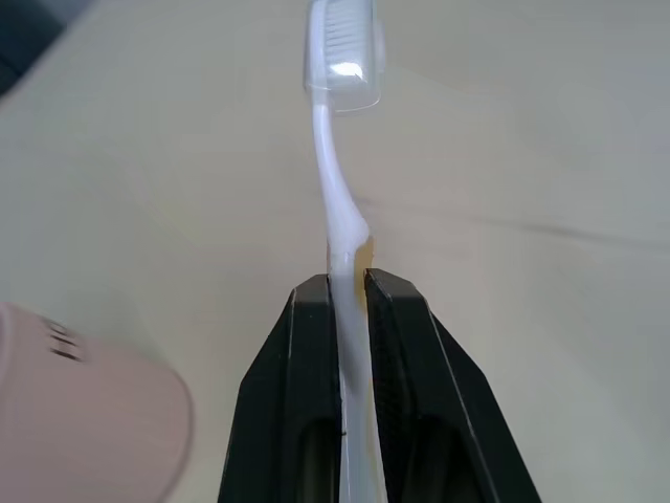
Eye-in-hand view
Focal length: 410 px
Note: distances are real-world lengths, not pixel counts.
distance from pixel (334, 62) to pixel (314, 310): 8.5 centimeters
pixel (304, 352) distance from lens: 6.5 centimeters
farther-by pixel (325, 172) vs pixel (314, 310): 4.7 centimeters
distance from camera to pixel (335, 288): 9.3 centimeters
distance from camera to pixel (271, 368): 6.5 centimeters
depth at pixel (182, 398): 20.9 centimeters
